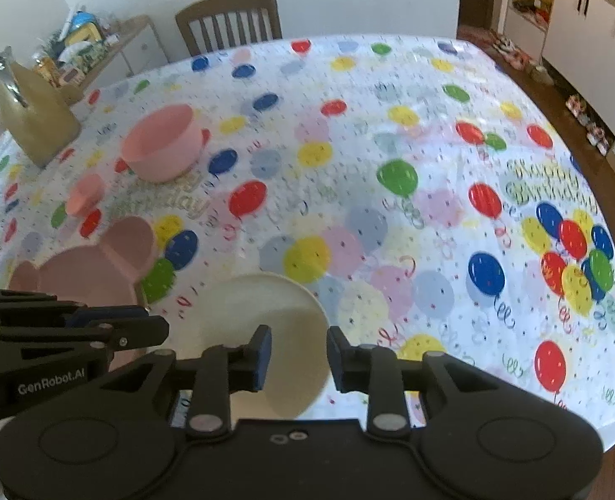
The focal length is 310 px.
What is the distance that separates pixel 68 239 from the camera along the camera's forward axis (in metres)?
0.35

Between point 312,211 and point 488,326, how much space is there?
0.20 metres

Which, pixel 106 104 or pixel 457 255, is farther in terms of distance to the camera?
pixel 106 104

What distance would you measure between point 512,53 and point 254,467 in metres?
2.95

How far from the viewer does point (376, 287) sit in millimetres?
266

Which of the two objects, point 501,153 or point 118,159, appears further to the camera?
point 118,159

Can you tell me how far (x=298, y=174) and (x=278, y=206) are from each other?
48mm

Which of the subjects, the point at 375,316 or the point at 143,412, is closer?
the point at 143,412

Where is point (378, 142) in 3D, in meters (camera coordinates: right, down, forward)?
(0.086, -0.130, 0.355)

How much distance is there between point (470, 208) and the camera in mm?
295

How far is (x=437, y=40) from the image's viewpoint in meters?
0.50

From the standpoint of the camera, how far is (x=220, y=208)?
1.097 ft

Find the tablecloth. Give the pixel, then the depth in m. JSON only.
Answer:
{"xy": [390, 150], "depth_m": 0.346}

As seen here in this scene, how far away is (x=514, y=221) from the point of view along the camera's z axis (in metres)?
0.28

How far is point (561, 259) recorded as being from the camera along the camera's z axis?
0.25 metres

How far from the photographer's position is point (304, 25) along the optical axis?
3.364ft

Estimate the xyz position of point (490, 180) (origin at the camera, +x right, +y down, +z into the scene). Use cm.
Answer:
(21.2, -8.2, 31.0)

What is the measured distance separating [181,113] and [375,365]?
15.96 inches
